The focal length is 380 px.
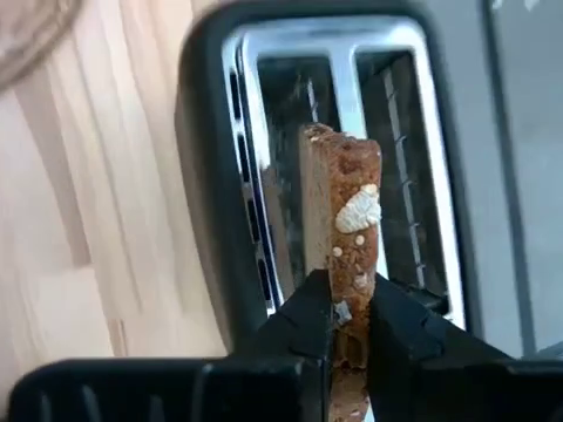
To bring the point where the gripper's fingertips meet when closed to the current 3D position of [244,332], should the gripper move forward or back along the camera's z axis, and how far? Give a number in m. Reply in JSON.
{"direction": "forward", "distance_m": 0.076}

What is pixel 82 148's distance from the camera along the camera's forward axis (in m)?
0.317

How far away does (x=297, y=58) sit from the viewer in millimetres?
178

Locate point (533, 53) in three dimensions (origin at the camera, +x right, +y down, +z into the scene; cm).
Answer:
(98.5, -61.8, 141.4)

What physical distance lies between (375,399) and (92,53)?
33.3 cm

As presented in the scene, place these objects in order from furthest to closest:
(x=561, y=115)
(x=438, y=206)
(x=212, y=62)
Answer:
(x=561, y=115) > (x=438, y=206) > (x=212, y=62)

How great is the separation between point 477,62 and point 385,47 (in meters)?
1.422

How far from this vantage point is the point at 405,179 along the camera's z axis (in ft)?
0.654

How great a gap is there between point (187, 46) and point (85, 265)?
0.218 meters

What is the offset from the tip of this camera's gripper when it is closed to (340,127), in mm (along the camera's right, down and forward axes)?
(10, -60, 77)

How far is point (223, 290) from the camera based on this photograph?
0.609ft

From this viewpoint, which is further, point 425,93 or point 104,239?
point 104,239

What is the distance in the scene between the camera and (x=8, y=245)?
306 mm

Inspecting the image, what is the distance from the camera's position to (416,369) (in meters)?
0.062

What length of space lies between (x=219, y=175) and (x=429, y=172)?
4.31 inches

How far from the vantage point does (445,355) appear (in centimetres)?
5.8

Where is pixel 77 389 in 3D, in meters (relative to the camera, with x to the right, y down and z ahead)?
(-0.019, 0.017, 0.037)

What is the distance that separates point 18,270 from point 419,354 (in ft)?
1.094

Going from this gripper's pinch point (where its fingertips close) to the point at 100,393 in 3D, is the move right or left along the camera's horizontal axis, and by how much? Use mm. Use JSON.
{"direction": "left", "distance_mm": 36}

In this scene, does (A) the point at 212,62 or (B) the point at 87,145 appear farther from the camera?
(B) the point at 87,145

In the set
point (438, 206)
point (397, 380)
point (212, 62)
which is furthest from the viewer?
point (438, 206)

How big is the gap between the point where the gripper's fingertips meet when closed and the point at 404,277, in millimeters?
111

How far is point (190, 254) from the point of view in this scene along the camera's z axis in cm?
34.1

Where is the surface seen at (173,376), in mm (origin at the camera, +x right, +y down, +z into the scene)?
(-10, 15, 36)

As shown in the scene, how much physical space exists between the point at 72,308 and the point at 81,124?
0.483 ft

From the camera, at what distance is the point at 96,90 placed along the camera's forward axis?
31.8 cm

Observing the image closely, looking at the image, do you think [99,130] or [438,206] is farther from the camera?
[99,130]
